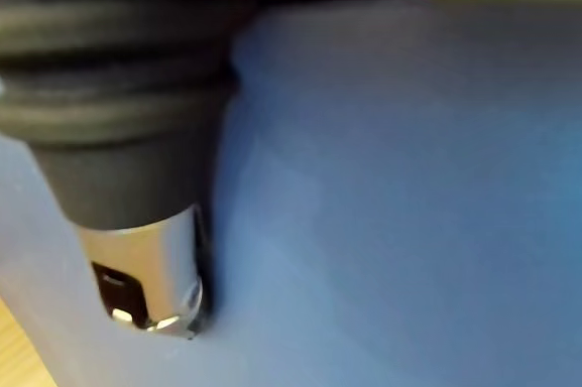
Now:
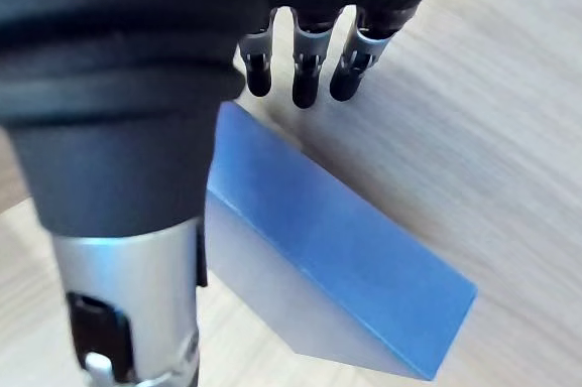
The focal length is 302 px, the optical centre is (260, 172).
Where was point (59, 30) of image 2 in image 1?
on the gripper
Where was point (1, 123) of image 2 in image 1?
on the gripper
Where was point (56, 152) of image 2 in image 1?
on the gripper
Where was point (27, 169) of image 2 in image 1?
on the gripper
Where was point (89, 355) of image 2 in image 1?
on the gripper
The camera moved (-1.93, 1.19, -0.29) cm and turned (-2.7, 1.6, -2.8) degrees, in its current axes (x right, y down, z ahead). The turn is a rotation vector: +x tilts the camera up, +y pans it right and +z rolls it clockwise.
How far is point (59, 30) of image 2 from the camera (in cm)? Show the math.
Match in image 1: it moves with the camera, so can't triangulate
Depth ≈ 4.1 cm
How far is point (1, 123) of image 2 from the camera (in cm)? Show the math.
Match in image 1: it moves with the camera, so can't triangulate
Depth ≈ 4.8 cm
